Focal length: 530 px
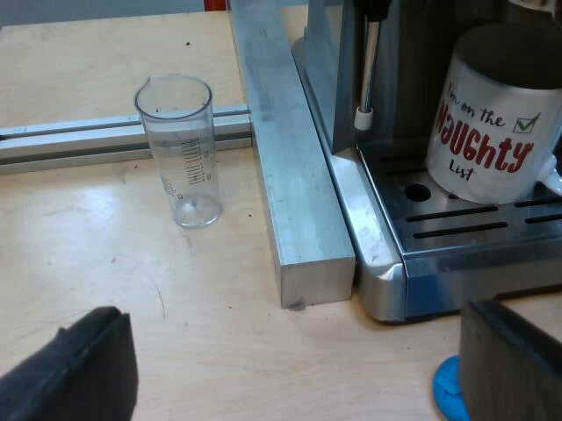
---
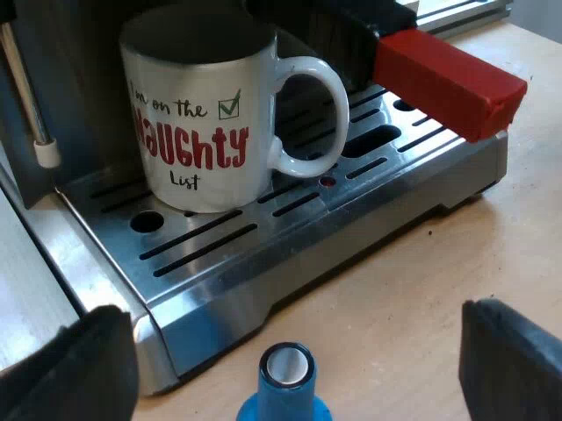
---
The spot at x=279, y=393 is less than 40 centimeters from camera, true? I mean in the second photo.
Yes.
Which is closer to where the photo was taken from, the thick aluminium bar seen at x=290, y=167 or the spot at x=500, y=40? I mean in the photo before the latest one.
Closer: the spot at x=500, y=40
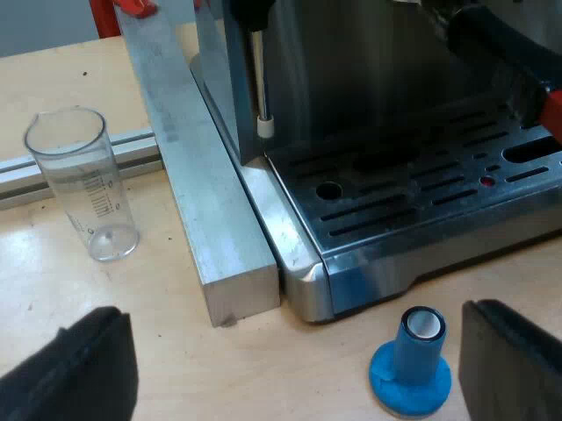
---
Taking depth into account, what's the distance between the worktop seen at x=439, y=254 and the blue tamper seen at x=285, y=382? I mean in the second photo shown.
It comes to 19.4 centimeters.
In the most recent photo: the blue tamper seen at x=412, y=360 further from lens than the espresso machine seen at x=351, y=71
No.
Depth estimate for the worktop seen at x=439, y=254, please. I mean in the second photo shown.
37.8 centimeters, roughly.
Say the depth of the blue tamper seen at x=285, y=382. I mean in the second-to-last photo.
Somewhere near 22.3 centimeters.
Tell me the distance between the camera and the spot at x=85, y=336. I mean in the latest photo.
9.9 centimeters.
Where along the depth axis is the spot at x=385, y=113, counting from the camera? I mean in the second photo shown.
Roughly 40.6 centimeters from the viewpoint.
